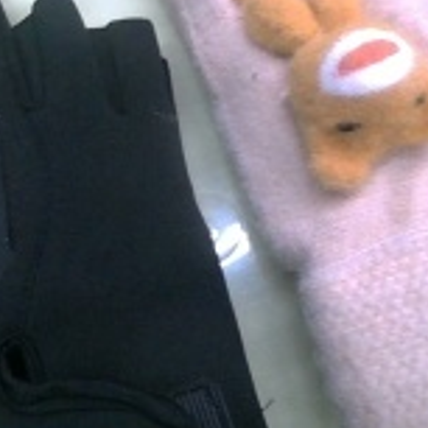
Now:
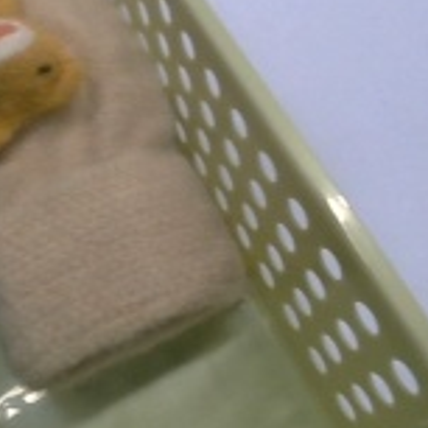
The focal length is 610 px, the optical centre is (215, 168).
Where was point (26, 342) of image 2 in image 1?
[373, 415]
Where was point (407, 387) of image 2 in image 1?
out of view
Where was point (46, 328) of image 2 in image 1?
[397, 406]
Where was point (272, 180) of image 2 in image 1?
out of view
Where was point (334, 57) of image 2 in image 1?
out of view
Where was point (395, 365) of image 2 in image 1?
out of view
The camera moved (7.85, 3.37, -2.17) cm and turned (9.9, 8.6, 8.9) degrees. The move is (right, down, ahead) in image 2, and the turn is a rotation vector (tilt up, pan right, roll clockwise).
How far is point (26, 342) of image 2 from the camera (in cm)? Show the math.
Same point in image 1: (373, 415)
Lens distortion: small
With the camera's turn undone = (373, 415) rotated by (-9.9, -8.6, -8.9) degrees = (334, 514)
Disparity in x = 334 - 26 = 308 px
Pixels from centre = 334 - 215 = 119 px
Depth = (focal length * move right - pixels from centre * move ahead) / disparity = (610 * 7.85 - 119 * (-2.17)) / 308 = (4788.5 - (-258.23)) / 308 = 5046.73 / 308 = 16.4 cm
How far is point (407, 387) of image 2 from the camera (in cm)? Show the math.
Same point in image 1: out of view, so can't triangulate
Depth: about 13.7 cm
